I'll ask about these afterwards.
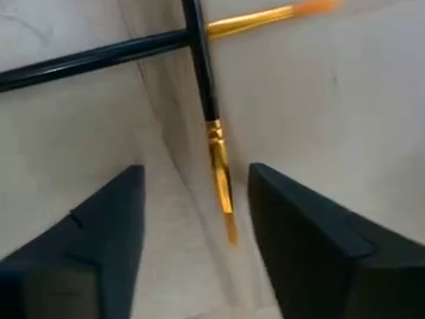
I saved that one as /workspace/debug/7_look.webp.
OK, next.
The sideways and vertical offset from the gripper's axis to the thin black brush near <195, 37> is 0 centimetres left and 4 centimetres up.
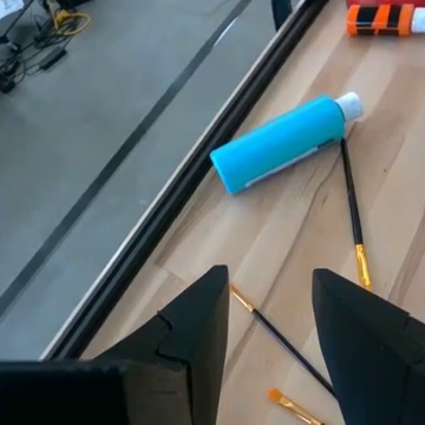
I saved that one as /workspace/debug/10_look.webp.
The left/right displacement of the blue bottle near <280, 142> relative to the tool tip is 3 centimetres right.
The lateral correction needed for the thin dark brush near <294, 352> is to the right.
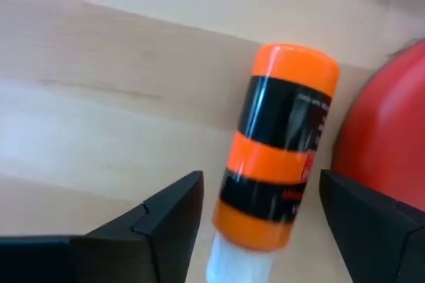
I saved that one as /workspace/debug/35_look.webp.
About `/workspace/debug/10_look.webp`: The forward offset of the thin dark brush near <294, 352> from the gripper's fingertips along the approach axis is 16 centimetres.
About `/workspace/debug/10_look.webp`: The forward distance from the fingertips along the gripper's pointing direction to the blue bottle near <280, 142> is 29 centimetres.
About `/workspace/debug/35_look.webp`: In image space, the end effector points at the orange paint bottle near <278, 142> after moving up.
